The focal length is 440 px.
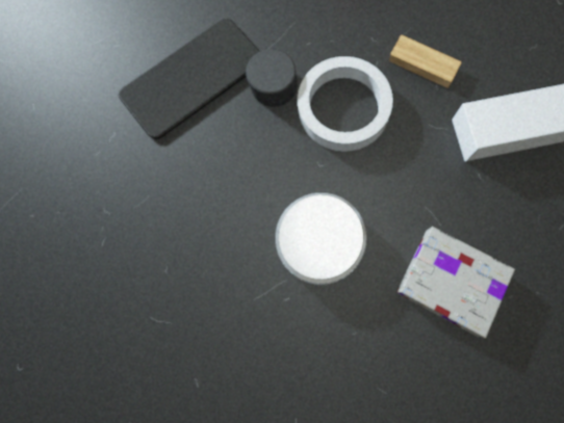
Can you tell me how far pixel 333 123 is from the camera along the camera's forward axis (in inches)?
18.45

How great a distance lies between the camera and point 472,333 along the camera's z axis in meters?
0.40

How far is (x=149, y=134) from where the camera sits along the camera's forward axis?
47.7cm

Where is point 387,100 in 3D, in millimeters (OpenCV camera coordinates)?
(109, -115, 443)

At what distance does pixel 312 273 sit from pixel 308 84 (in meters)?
0.20

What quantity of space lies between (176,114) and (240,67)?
8.7 cm

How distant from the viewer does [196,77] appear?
0.49m

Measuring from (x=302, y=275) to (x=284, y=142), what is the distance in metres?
0.15

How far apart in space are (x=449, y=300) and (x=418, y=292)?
0.093 ft

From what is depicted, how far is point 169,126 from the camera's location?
0.48m

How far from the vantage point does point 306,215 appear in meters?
0.41

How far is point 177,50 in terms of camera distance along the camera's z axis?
1.628 ft

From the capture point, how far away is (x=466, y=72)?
466mm

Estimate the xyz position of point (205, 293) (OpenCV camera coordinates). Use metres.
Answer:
(-0.073, 0.080, 0.444)
